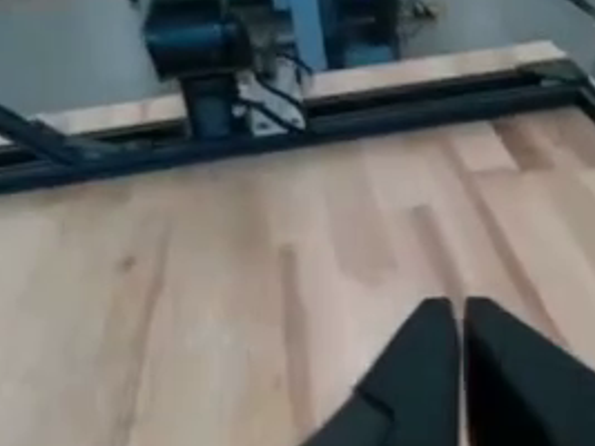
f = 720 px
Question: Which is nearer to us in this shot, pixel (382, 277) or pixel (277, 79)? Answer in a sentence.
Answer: Pixel (382, 277) is closest.

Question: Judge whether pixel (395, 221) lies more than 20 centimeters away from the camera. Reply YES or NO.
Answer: YES

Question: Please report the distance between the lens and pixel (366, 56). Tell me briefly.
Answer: About 266.3 centimeters from the camera.

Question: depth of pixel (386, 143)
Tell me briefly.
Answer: Estimated at 68.7 centimeters.

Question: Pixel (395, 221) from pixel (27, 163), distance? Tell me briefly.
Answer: Best guess: 37.2 centimeters.

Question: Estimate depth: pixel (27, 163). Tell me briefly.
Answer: 72.9 centimeters or so.

